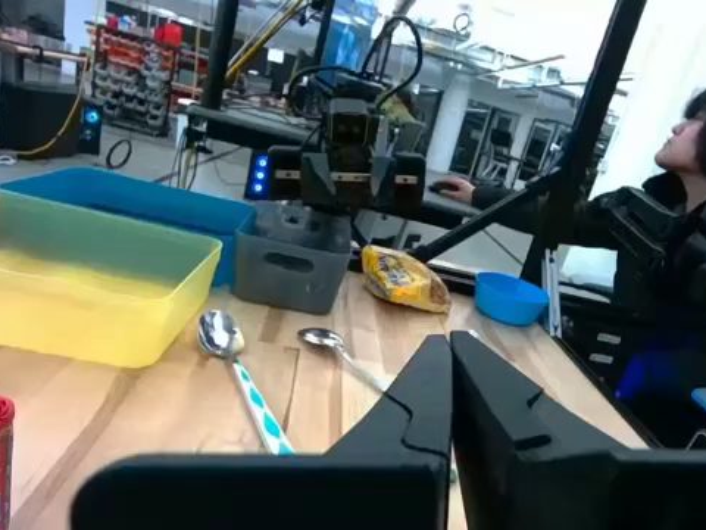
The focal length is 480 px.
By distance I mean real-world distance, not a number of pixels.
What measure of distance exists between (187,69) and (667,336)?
4.213m

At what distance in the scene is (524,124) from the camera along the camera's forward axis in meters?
3.849

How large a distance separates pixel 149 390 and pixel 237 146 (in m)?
0.925

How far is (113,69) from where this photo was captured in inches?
161.77

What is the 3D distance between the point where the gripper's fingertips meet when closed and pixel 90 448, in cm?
29.9

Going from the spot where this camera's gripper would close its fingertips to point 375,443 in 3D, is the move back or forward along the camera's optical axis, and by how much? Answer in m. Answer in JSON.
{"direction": "back", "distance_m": 0.048}

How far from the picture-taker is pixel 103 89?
414.5 cm

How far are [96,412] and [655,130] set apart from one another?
3.582 metres

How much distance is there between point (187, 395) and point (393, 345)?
9.37 inches

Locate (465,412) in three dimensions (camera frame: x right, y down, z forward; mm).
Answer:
(19, 25, 80)

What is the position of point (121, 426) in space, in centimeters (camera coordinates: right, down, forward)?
(-15.8, 11.1, 34.2)

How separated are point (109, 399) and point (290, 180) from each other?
306 mm

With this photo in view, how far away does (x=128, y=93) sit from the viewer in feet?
13.652

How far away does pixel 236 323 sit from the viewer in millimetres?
514

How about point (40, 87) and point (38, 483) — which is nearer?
point (38, 483)

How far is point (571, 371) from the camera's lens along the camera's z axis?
1.920 feet

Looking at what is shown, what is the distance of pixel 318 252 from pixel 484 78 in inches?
147.85

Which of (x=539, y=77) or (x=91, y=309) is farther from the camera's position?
(x=539, y=77)

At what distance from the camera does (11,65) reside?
4016 mm

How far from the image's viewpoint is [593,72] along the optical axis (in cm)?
68.5

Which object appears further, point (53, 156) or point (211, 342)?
point (53, 156)

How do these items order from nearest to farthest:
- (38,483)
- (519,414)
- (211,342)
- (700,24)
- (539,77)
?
(519,414), (38,483), (211,342), (700,24), (539,77)

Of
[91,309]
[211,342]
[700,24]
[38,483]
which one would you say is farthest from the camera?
[700,24]

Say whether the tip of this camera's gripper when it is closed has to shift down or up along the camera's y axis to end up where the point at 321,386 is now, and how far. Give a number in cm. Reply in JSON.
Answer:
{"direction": "down", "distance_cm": 9.1}

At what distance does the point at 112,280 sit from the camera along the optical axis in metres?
0.550

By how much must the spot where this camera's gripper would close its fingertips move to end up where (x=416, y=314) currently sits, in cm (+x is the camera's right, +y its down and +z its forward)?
(6.8, 4.8, 54.5)

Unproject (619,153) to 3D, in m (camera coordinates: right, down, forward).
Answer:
(1.898, -0.790, 3.203)
